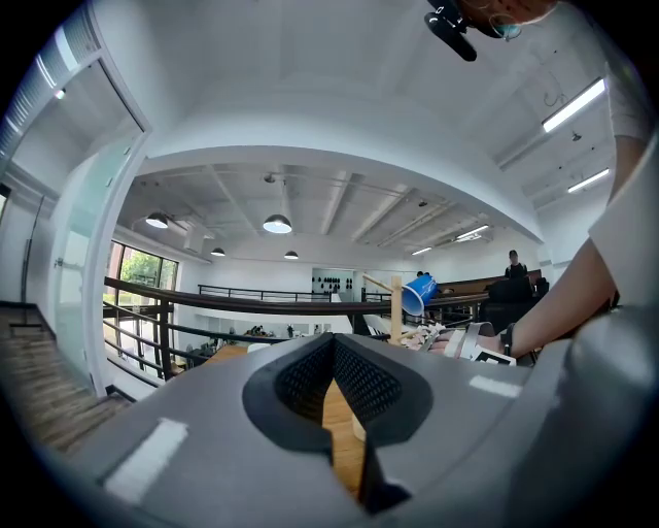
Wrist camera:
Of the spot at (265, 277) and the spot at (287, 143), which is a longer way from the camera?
The spot at (265, 277)

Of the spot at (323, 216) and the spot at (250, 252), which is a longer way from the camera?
The spot at (250, 252)

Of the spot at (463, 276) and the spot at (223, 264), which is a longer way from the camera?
The spot at (223, 264)

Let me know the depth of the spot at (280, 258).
Approx. 6.44m

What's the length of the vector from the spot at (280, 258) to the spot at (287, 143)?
Approx. 5.76m

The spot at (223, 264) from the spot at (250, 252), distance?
Approx. 1.33m

